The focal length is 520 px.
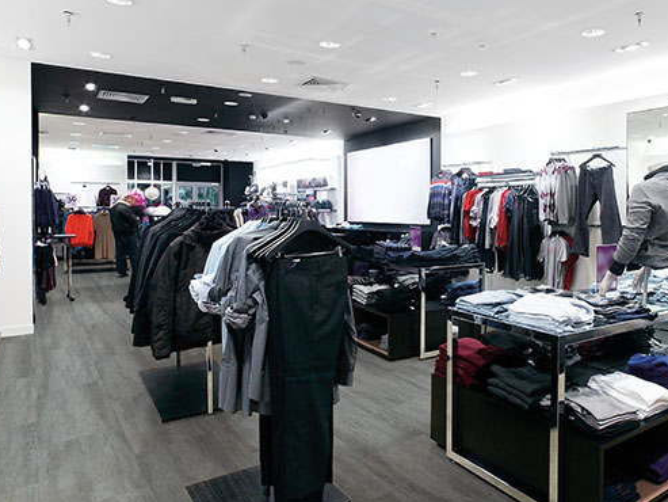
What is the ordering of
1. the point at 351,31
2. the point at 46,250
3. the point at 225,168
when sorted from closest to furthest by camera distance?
the point at 351,31 < the point at 46,250 < the point at 225,168

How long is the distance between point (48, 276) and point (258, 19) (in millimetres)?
6294

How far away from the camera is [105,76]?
22.8ft

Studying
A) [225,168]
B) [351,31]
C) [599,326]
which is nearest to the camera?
[599,326]

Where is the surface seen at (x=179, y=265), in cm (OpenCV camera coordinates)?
(-97, 8, 381)

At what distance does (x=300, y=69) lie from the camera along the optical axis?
6.33 metres

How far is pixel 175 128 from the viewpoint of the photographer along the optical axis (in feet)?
37.0

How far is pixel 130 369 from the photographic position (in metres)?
5.34

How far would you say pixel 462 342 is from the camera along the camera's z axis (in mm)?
2894

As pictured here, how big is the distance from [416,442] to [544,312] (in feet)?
4.63

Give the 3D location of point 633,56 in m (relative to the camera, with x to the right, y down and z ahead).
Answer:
(3.20, -2.09, 4.98)

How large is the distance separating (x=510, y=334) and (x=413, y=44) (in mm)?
3434

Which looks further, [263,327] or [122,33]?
[122,33]

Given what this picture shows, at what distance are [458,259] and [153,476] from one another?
3.26 meters

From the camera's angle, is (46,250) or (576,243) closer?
(576,243)

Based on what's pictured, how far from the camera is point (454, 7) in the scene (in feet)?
13.3

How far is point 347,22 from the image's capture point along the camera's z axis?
4595 millimetres

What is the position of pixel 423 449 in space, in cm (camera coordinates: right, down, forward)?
(57, 121, 324)

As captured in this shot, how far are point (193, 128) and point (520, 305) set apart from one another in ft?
31.4

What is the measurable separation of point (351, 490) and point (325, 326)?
3.27 ft

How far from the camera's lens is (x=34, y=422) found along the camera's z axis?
13.7 feet

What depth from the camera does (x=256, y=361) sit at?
2.41 metres

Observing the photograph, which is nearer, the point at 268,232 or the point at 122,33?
the point at 268,232
